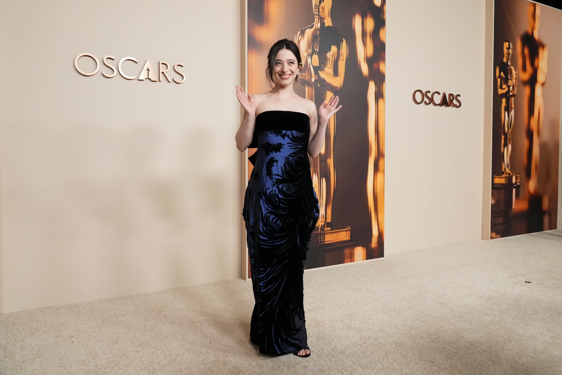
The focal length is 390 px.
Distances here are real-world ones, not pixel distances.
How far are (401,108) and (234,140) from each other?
1892mm

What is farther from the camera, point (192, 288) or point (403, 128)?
point (403, 128)

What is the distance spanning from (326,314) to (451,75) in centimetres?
326

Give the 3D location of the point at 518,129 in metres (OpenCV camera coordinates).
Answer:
(2.97, -0.72, 4.82)

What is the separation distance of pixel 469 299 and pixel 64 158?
2997mm

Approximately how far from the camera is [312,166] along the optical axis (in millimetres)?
3506

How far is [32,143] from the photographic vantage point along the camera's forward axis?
2.54 metres

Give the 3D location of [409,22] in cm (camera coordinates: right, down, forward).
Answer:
(133, -172, 402)

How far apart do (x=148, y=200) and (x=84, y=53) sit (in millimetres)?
1111

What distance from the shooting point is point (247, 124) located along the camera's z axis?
195 cm

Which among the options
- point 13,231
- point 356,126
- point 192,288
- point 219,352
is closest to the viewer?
point 219,352

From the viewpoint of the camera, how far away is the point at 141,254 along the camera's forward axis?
293 cm

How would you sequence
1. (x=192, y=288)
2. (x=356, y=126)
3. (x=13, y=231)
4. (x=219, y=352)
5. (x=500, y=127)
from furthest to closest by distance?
(x=500, y=127)
(x=356, y=126)
(x=192, y=288)
(x=13, y=231)
(x=219, y=352)

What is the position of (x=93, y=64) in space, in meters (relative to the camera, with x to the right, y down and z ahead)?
(-1.31, -0.86, 2.68)

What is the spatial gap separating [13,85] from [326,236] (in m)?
2.67

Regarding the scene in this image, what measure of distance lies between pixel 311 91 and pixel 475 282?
211cm

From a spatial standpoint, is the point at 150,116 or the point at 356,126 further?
the point at 356,126

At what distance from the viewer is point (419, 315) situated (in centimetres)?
247

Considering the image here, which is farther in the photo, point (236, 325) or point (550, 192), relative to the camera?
point (550, 192)

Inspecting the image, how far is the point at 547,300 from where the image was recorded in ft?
8.98

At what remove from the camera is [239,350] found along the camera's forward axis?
204 cm

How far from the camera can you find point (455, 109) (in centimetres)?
445

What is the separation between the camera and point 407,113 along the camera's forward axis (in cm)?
408
